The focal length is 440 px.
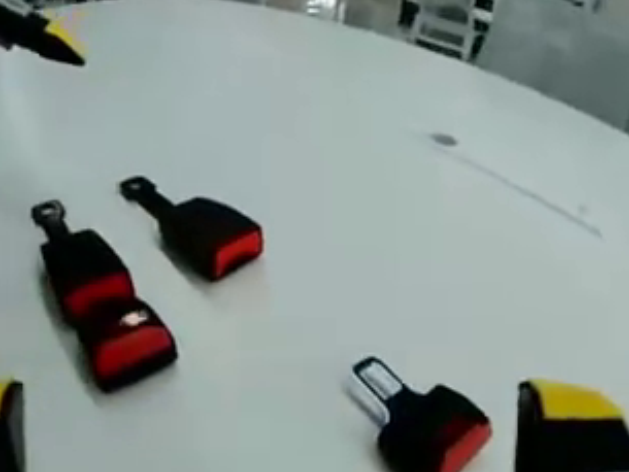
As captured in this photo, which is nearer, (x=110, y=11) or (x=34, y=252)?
(x=34, y=252)

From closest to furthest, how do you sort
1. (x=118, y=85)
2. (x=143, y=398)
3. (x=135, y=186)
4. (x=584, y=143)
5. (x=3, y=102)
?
(x=143, y=398) → (x=135, y=186) → (x=3, y=102) → (x=118, y=85) → (x=584, y=143)

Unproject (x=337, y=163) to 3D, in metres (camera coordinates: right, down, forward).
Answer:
(0.026, -0.079, 0.477)

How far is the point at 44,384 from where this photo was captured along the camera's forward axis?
0.675 ft

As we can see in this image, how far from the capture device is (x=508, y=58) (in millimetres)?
1016

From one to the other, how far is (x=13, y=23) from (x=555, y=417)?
0.367 meters

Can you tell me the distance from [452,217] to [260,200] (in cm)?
19.1

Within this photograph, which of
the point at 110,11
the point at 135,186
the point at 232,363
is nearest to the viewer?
the point at 232,363

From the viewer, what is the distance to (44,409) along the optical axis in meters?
0.193

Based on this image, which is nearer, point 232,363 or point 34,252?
point 232,363

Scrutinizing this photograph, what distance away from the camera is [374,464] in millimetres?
210

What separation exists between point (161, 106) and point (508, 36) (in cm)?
93.9

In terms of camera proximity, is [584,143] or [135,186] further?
[584,143]

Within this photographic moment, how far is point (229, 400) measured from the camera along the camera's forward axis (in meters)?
0.229

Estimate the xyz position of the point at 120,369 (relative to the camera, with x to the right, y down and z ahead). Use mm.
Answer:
(-101, 74, 209)

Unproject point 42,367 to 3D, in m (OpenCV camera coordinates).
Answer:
(-0.157, 0.083, 0.213)

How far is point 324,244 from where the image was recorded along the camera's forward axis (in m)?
0.358

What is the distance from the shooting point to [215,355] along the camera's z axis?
0.252m

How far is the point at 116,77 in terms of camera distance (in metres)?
0.636

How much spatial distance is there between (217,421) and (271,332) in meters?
0.073

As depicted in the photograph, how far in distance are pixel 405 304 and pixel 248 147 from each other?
26.3cm

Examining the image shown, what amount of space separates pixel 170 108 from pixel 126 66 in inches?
9.09

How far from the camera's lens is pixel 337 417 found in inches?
9.16
